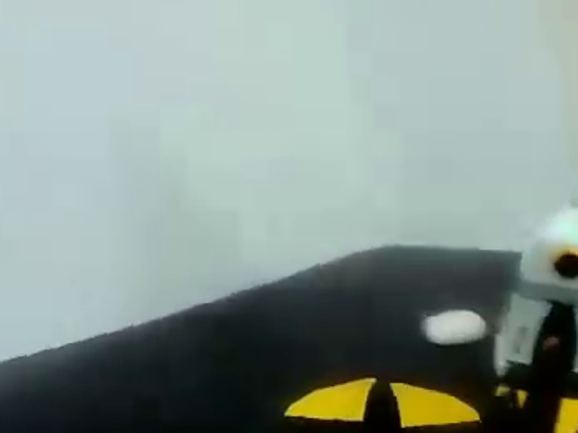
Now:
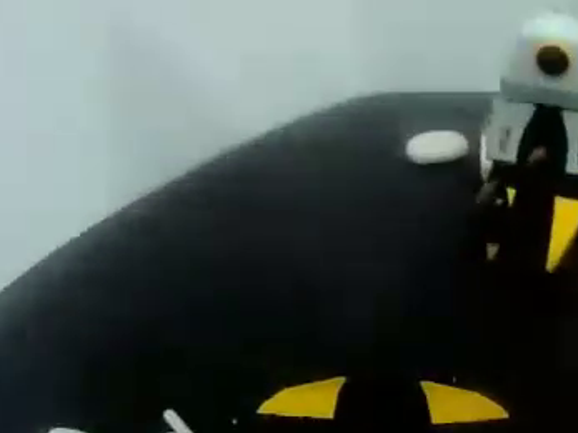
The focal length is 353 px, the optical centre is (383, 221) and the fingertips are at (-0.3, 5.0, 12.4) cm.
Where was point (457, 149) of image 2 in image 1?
[473, 331]
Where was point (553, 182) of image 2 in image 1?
[561, 385]
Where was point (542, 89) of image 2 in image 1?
[557, 287]
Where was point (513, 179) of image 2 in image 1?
[525, 381]
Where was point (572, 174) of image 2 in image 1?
out of view
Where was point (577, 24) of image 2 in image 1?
out of view
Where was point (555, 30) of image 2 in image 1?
[571, 234]
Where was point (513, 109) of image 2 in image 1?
[530, 305]
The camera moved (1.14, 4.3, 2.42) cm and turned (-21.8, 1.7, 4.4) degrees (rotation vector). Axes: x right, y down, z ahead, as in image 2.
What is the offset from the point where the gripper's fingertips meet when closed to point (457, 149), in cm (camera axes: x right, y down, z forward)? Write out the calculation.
Same point in image 1: (473, 331)
Lens distortion: too large to triangulate
Depth by eye ≈ 34.2 cm
Right of the camera ≈ 7.4 cm
Down from the camera ≈ -7.3 cm
Offset = (right, down, depth) − fingertips = (7.4, -7.3, 34.2) − (-0.3, 5.0, 12.4) = (7.7, -12.3, 21.8) cm
Between the fingers? no
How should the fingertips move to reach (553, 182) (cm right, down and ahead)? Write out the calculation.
Same point in image 1: (561, 385)
Lens distortion: too large to triangulate
Depth by eye ≈ 20.7 cm
Right of the camera ≈ 10.9 cm
Down from the camera ≈ -2.5 cm
Offset = (right, down, depth) − fingertips = (10.9, -2.5, 20.7) − (-0.3, 5.0, 12.4) = (11.2, -7.5, 8.3) cm
Between the fingers? no
